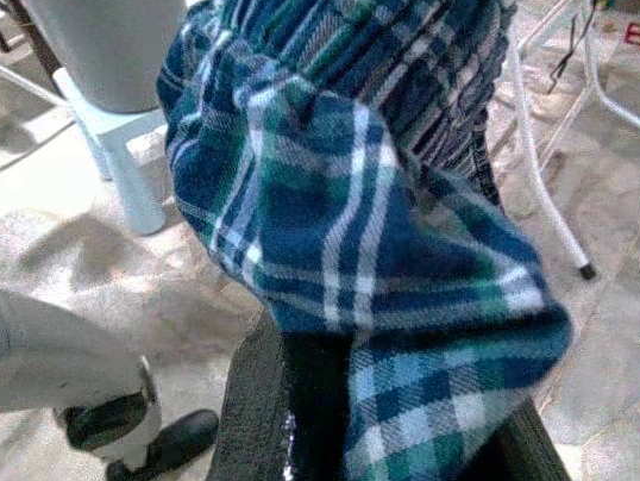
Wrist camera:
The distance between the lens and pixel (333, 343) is 6.5 centimetres.
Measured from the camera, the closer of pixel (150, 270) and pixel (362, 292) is pixel (362, 292).
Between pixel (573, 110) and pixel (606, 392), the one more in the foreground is pixel (606, 392).
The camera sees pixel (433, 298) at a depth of 6.0 centimetres.
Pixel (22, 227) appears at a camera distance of 118.3 centimetres.
